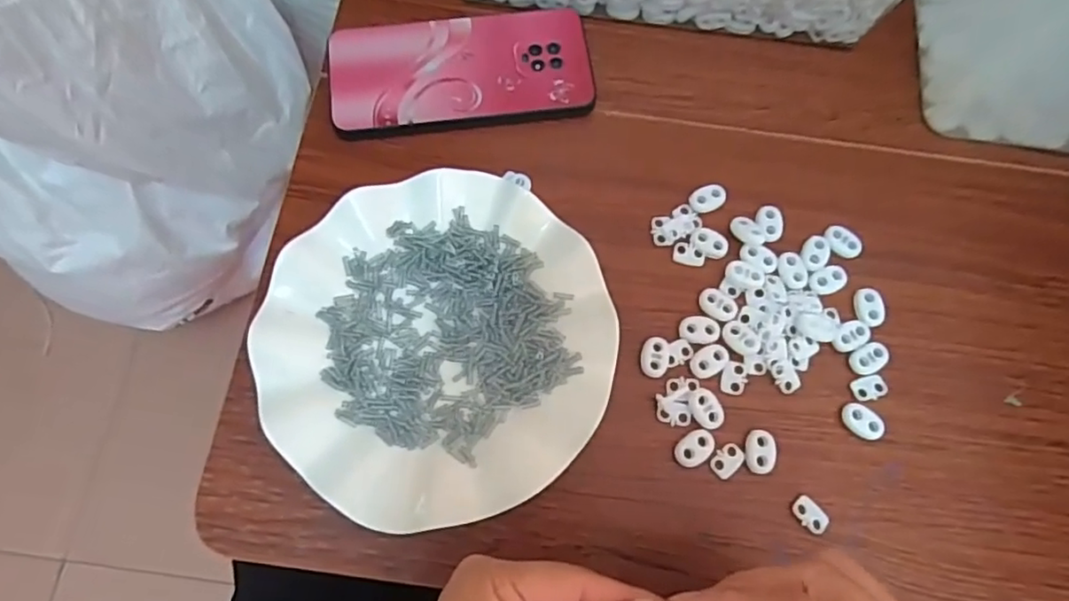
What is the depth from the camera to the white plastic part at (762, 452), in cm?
32.2
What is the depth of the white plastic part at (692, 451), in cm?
32.2
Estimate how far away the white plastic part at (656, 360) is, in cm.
33.5
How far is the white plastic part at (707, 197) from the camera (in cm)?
36.5
